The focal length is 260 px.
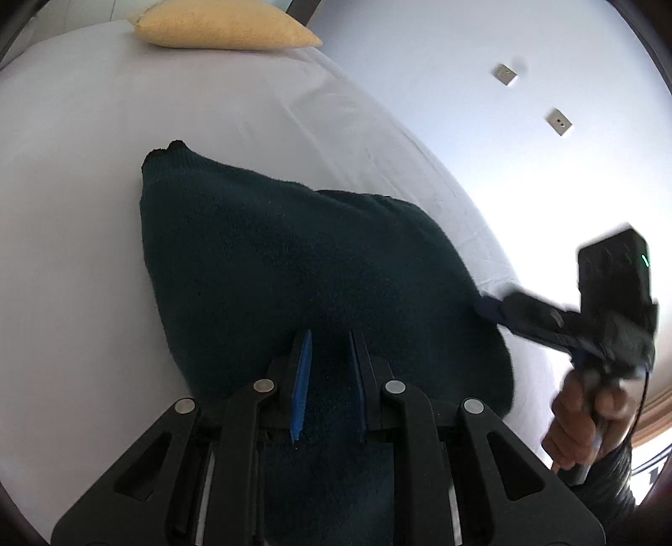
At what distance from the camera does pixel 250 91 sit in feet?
0.923

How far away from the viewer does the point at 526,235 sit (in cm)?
96.7

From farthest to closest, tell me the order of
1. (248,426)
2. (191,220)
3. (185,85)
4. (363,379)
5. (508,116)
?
(508,116) > (185,85) > (191,220) > (363,379) > (248,426)

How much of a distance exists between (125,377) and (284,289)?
0.366 feet

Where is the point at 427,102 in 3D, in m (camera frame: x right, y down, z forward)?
(0.576, -1.027, 1.232)

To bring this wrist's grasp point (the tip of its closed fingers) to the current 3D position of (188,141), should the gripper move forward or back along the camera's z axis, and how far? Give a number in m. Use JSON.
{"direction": "forward", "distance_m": 0.074}

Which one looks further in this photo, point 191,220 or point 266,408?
point 191,220

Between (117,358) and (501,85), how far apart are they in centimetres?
159.9

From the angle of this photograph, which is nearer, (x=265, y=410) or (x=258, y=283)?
(x=265, y=410)

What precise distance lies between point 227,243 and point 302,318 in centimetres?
5.7

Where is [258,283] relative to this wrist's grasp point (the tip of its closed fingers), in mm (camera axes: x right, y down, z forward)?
(-37, -30, 2)

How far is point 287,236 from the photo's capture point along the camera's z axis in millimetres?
149

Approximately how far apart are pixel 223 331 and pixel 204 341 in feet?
0.036

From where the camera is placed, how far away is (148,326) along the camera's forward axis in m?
0.129

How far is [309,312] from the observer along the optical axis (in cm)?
13.6

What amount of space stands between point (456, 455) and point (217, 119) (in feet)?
1.079

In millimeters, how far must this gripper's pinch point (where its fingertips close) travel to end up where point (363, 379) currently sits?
44

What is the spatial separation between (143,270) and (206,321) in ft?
0.236

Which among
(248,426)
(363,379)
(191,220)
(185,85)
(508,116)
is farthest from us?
(508,116)

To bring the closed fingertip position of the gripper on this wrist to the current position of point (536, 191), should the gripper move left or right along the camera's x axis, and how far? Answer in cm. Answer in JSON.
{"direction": "right", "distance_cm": 94.7}

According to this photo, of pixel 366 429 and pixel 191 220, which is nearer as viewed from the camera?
pixel 366 429

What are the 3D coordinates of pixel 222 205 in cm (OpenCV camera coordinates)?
(-6.3, -4.1, 14.1)

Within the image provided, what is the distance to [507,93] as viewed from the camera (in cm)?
84.2

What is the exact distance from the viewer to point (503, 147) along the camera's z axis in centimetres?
96.4

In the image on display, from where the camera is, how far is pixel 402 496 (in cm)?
4.2

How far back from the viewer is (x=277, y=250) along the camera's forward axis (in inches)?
5.67

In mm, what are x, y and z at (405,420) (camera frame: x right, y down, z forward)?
(21, 42, 65)
